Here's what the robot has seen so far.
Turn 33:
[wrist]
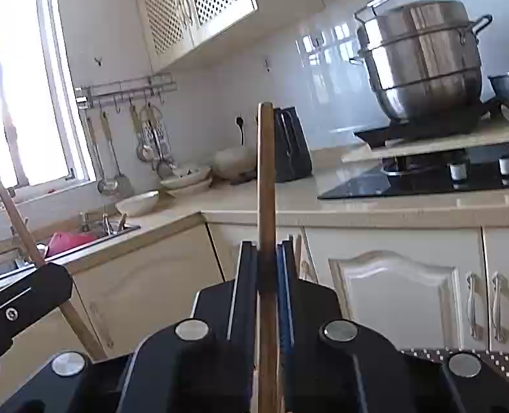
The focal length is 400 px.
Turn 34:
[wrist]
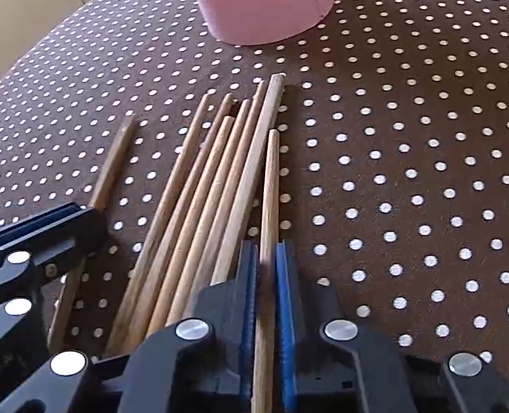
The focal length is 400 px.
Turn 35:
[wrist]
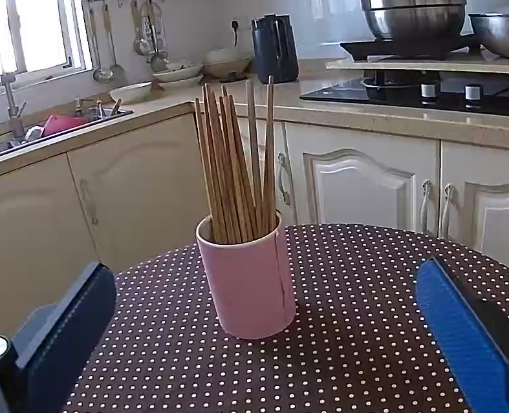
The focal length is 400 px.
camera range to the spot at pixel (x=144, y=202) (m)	1.21
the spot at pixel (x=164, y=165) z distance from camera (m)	1.23
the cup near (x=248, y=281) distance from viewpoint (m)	0.35
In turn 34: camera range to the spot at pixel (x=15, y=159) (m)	0.22
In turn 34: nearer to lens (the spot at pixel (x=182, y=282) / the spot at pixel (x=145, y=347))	spot at pixel (x=145, y=347)
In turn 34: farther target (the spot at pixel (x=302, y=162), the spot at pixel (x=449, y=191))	spot at pixel (x=302, y=162)
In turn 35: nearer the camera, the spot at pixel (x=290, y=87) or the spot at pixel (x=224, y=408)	spot at pixel (x=224, y=408)
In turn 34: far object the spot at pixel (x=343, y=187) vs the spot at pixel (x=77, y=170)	spot at pixel (x=77, y=170)
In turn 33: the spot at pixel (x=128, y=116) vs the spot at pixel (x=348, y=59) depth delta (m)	0.31
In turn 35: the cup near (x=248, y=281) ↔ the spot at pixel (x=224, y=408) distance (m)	0.12
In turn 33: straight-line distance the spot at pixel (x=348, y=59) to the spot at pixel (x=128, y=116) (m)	0.95
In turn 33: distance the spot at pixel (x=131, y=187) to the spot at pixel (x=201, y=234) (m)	0.59
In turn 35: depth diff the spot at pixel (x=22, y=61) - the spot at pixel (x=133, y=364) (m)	1.02
